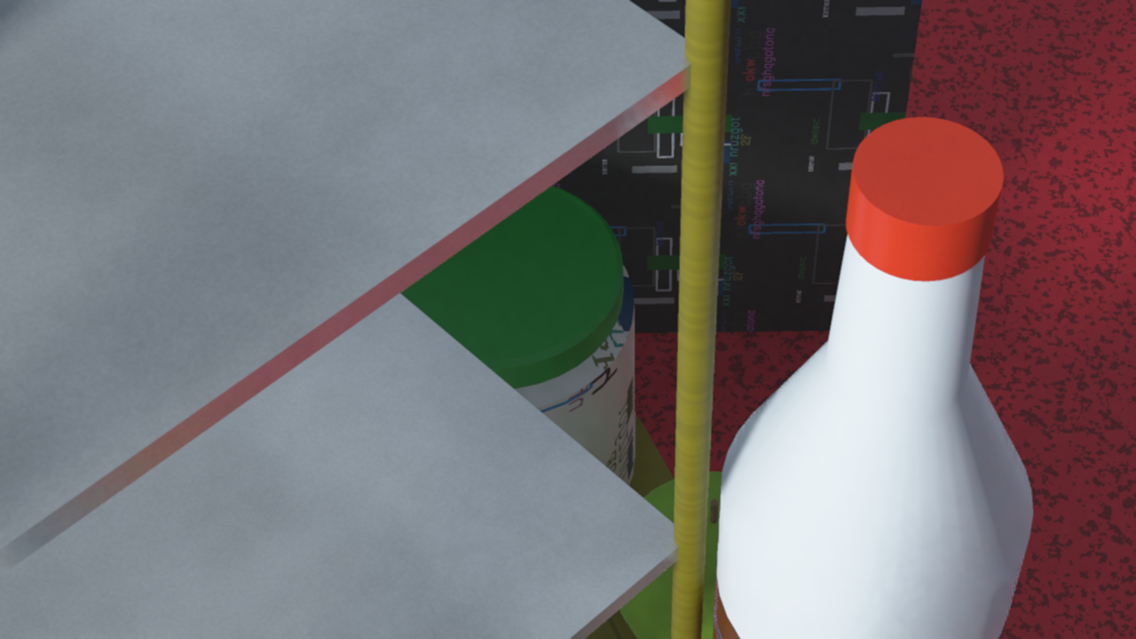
I'd like the distance from the camera to the point at 281,106. (in inches) Number only. Answer: 14.6
how far is it the point at 270,204 to the bottle near 885,428
(in inches) Number only. Answer: 6.2
Report the depth value at the point at 270,204. (in inches) Number only. Answer: 13.9
How far away does the point at 682,418 sit from the point where this was shot (inches)? Number only. Answer: 18.1
Estimate how far from the lens the point at 871,400 is. (in inches) Number only. Answer: 17.3
The point at 871,400 to the point at 859,47, how far (inches)? Number only. Answer: 9.3
Please tell me whether the point at 859,47 or the bottle near 885,428 is farther from the camera. Answer: point at 859,47
